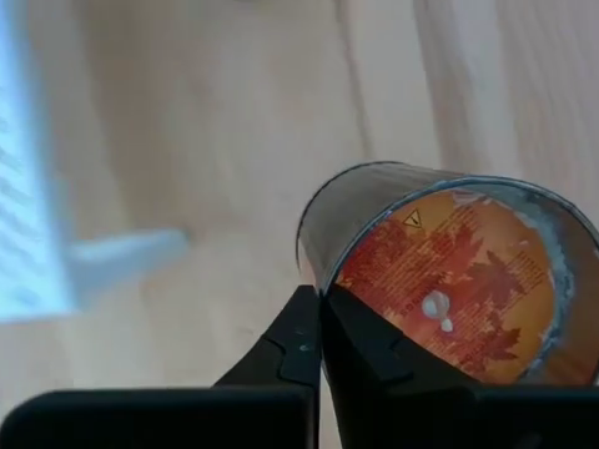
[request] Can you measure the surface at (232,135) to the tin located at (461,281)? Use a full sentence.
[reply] A string stretched from the surface at (232,135) to the tin located at (461,281) would measure 8.1 in.
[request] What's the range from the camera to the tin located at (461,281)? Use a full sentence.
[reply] Measured from the camera, the tin located at (461,281) is 4.9 in away.
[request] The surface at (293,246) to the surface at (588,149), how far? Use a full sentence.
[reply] The Euclidean distance from the surface at (293,246) to the surface at (588,149) measures 7.7 in.
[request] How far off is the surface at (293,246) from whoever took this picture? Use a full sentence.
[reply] In camera coordinates, the surface at (293,246) has a depth of 11.6 in.
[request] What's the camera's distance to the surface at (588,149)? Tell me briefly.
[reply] The depth at the surface at (588,149) is 10.1 in.
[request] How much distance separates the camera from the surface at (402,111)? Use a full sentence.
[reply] Relative to the camera, the surface at (402,111) sits at a depth of 10.5 in.
